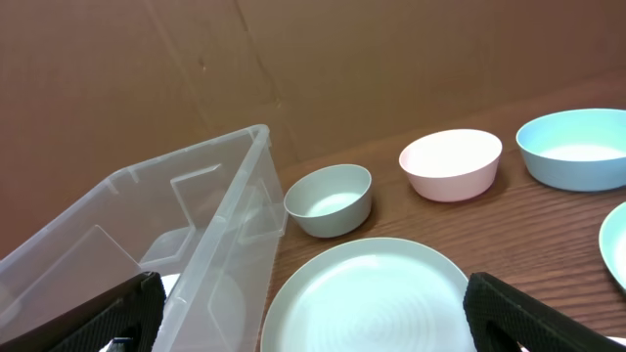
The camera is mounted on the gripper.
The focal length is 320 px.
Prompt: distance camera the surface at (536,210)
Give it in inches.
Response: 12.9 in

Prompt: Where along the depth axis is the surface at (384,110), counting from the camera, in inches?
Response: 23.1 in

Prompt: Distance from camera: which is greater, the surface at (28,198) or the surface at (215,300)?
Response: the surface at (28,198)

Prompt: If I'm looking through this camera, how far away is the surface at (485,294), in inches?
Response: 3.3 in

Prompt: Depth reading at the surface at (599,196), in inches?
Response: 12.5 in

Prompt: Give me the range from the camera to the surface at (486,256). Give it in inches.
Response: 11.8 in

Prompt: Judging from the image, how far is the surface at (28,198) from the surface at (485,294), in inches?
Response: 36.6 in

